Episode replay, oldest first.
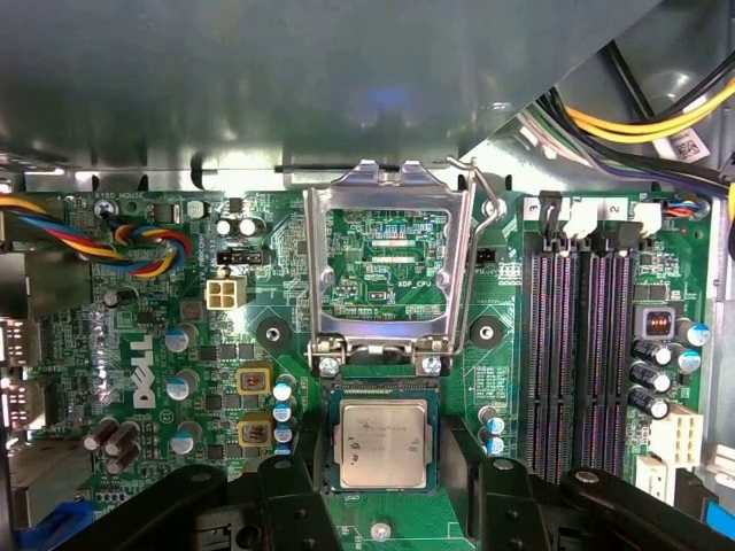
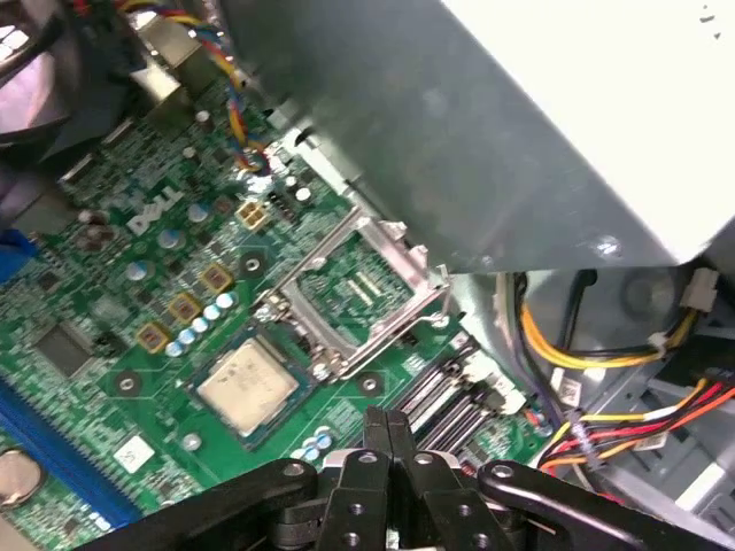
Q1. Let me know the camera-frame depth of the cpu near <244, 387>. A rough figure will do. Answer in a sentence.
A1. The range from the camera to the cpu near <244, 387> is 20 cm.

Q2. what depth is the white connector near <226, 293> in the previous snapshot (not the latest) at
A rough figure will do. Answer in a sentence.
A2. The distance between the lens and the white connector near <226, 293> in the previous snapshot (not the latest) is 15 cm.

